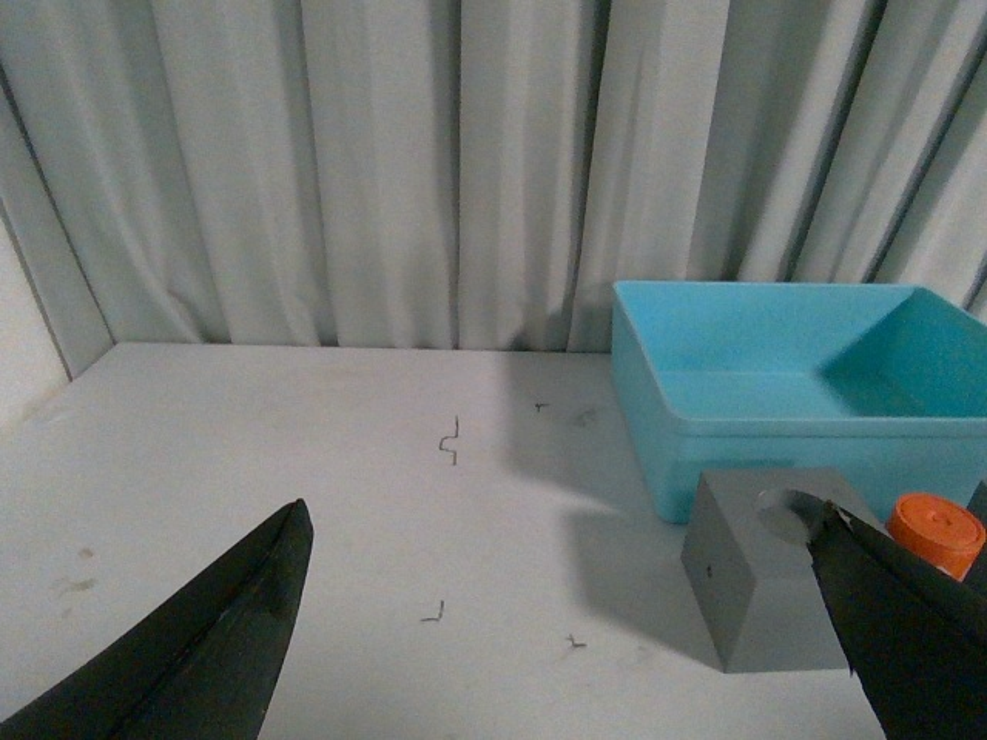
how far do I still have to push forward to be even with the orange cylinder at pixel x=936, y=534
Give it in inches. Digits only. 7.1
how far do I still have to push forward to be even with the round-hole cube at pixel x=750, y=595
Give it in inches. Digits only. 5.7
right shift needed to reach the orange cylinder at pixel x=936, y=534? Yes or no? Yes.
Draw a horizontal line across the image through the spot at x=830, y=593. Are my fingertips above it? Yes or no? Yes.
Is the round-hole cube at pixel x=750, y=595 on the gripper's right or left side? right
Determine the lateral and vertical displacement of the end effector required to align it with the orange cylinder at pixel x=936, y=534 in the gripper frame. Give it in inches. right 9.7, down 7.2
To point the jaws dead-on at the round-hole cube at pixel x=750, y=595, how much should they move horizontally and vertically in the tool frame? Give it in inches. right 5.0, down 7.6
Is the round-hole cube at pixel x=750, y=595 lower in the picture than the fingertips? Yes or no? Yes.
